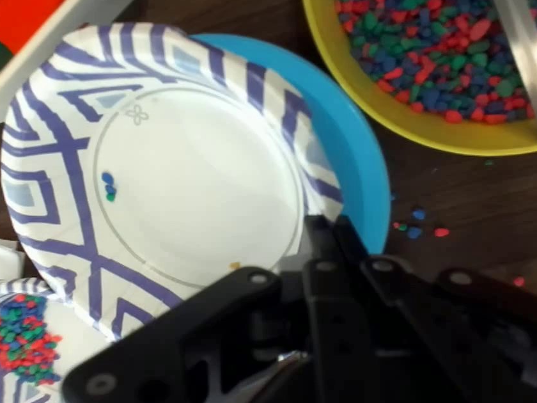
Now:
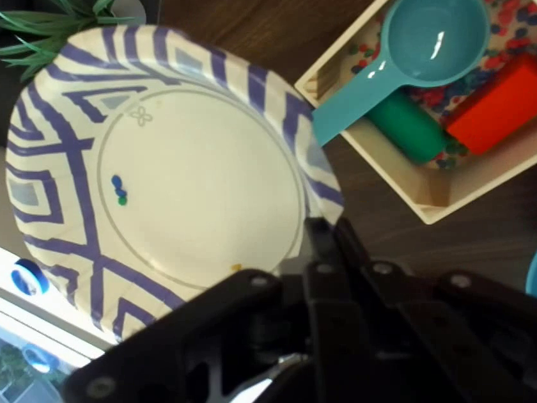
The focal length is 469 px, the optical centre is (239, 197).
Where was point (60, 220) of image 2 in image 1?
moved
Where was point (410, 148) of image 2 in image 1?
out of view
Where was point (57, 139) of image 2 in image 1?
moved
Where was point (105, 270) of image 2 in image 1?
moved
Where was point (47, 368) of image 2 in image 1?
out of view
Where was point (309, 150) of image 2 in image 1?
moved
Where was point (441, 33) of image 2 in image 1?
out of view
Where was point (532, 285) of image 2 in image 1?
hidden
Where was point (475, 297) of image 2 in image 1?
on the gripper
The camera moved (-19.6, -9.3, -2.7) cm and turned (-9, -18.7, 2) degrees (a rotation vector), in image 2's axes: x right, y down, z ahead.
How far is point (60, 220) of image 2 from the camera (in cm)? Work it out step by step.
Same point in image 1: it moved, so can't triangulate
Depth by eye ≈ 21.8 cm
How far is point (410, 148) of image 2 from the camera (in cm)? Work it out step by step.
Same point in image 1: out of view, so can't triangulate
Depth by eye ≈ 33.1 cm
